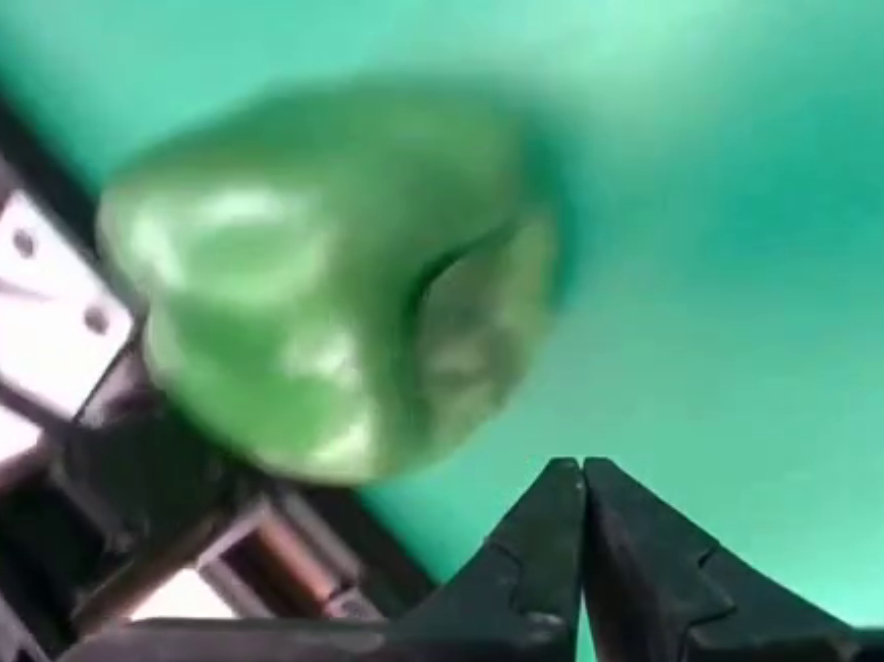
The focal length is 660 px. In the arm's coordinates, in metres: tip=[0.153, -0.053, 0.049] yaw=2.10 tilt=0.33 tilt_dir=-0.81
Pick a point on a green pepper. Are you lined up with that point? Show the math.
Green pepper: at (332, 242)
Spot straight below the gripper: (622, 342)
Error right in the picture: about -0.041 m
Error up in the picture: about 0.038 m
Picture right, in the arm's axes = (cos(yaw), sin(yaw)) = (cos(2.10), sin(2.10)) = (-0.505, 0.863)
Picture up, in the arm's axes = (-sin(yaw), cos(yaw)) = (-0.863, -0.505)
Move = error right * picture right + error up * picture up = -0.041 * (-0.505, 0.863) + 0.038 * (-0.863, -0.505) = (-0.012, -0.055) m
Target = tip + move = (0.153, -0.053) + (-0.012, -0.055) = (0.141, -0.108) m
Length of the move = sqrt((-0.012)^2 + (-0.055)^2) = 0.056 m
Lined up (within 0.02 m)? 0.056 >= 0.02, so no
